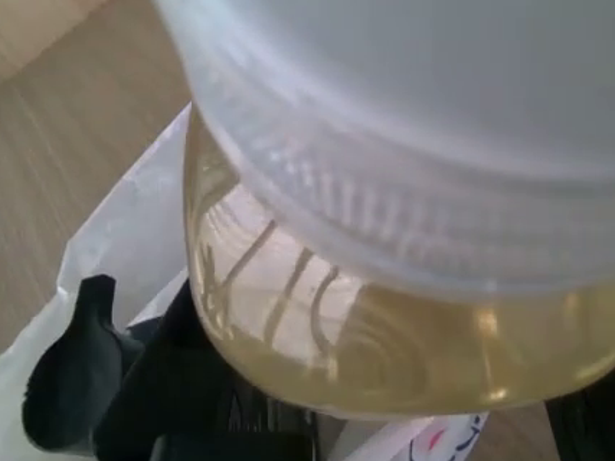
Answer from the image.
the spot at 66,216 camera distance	35.5 centimetres
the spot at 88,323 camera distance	12.7 centimetres
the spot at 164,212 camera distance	27.5 centimetres
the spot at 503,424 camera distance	19.6 centimetres
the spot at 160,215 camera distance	27.5 centimetres
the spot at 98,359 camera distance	12.1 centimetres
